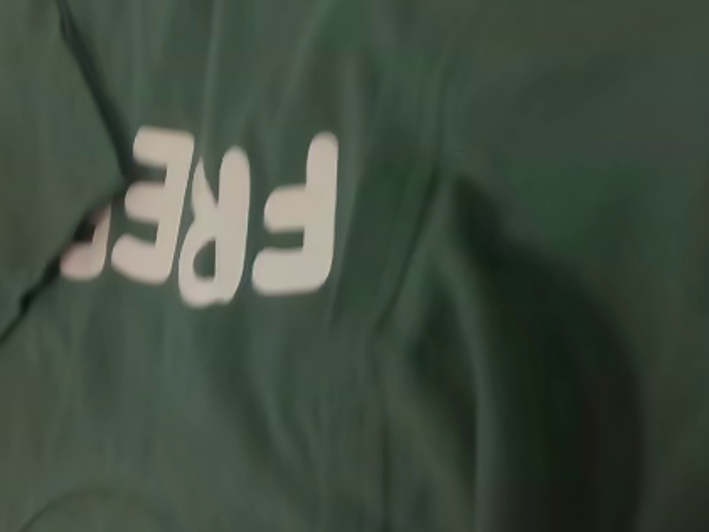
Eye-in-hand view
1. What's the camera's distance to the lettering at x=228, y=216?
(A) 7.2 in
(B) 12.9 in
B
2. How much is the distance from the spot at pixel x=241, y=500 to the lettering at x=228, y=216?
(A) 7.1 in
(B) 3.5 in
B
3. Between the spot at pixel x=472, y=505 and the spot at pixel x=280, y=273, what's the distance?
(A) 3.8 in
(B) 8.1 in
A
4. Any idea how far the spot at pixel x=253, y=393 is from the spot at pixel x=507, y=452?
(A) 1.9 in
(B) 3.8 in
B
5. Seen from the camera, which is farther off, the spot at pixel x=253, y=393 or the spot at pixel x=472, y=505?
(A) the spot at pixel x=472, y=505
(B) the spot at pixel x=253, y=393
B
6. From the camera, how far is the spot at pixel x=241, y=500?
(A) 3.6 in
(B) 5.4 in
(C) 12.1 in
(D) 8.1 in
C
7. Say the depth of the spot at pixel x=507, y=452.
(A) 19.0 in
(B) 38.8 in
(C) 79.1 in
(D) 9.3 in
D
